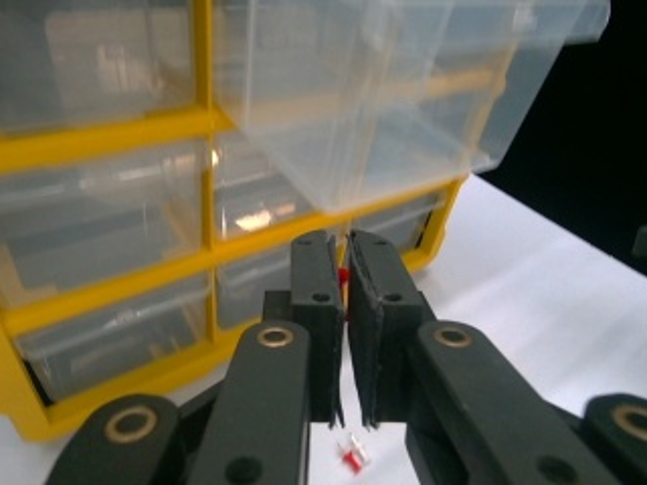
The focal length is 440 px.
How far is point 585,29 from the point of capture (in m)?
0.178

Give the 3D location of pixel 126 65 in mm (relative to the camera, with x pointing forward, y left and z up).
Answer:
(190, 88, 79)

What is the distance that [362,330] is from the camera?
0.090 meters

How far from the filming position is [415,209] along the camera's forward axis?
0.401m

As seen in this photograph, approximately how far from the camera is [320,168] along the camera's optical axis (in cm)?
16.6

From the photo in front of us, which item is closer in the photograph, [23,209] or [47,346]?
[23,209]

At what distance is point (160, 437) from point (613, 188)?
0.903m

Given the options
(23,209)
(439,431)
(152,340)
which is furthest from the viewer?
(152,340)

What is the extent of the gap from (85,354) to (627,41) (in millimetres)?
871

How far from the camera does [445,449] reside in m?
0.070

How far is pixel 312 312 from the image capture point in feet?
0.263

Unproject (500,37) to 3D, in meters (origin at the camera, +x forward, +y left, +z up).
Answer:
(0.154, -0.060, 0.071)

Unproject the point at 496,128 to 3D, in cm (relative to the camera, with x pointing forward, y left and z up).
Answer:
(20.5, -7.8, 5.2)

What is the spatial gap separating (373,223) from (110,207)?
0.213 meters

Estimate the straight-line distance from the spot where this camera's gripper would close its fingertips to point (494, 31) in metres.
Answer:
0.103

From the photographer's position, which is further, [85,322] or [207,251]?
[207,251]

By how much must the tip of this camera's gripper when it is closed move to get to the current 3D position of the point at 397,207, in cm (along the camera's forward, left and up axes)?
(26.8, -6.1, 3.8)

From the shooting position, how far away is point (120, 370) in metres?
0.301

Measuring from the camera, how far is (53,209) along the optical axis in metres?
0.202

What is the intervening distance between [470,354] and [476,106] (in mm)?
142

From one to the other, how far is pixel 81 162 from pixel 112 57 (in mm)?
49

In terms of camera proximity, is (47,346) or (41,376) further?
(41,376)

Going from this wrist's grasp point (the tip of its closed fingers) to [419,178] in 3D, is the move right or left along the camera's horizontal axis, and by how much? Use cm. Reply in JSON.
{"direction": "right", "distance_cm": 3.9}

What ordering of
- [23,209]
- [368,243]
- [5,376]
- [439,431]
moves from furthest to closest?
1. [5,376]
2. [23,209]
3. [368,243]
4. [439,431]

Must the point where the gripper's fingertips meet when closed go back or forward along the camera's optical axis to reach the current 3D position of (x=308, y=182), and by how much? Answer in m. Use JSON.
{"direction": "forward", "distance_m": 0.061}

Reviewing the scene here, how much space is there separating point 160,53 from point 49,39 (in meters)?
0.046

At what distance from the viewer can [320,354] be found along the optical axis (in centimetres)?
8.1
